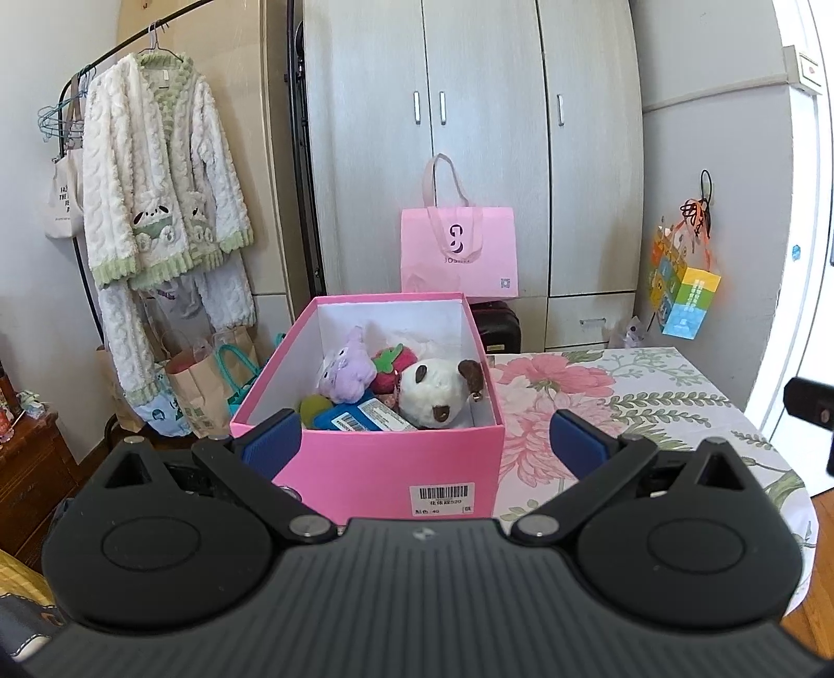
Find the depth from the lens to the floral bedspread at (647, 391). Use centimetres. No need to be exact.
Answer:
45 centimetres
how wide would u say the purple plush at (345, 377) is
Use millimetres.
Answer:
69 millimetres
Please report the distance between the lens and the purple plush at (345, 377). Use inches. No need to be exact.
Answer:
15 inches
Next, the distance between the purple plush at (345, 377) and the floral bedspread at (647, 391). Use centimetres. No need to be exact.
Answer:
39 centimetres
